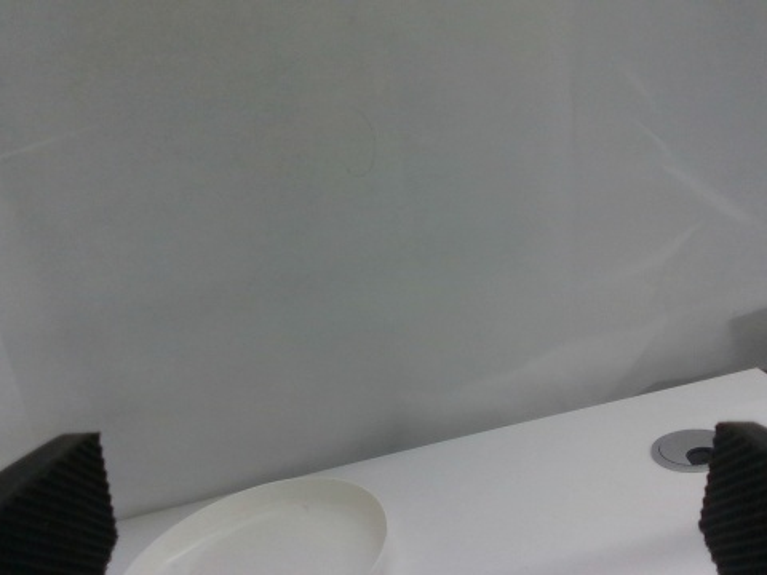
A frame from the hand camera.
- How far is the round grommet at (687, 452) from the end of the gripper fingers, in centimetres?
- 44.7 cm
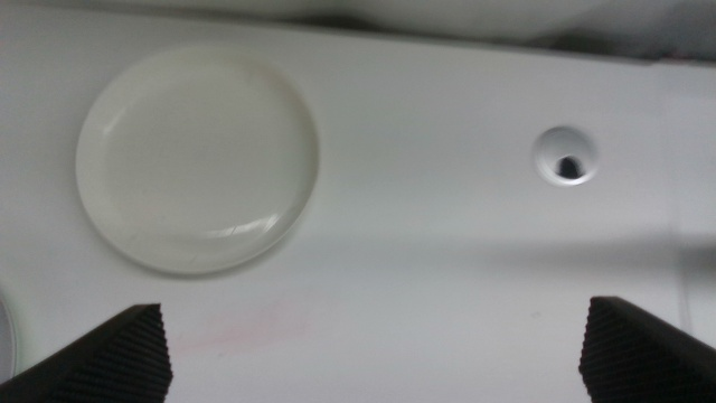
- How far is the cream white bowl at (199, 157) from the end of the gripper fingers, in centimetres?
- 33.3 cm
